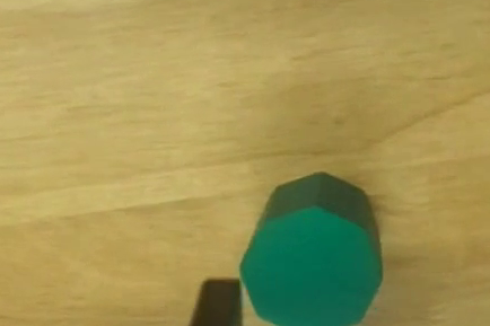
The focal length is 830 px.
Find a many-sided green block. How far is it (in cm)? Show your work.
Position in the image: (312, 270)
Endpoints: (255, 229), (381, 283)
Apparent span = sqrt((381 - 255)^2 + (283 - 229)^2) = 137 px
True span ≈ 3.7 cm
Depth = focal length * true span / apparent span = 830 * 3.7 / 137 = 22.4 cm
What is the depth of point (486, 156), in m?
0.255
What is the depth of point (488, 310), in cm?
26.9
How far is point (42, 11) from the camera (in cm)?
25.0
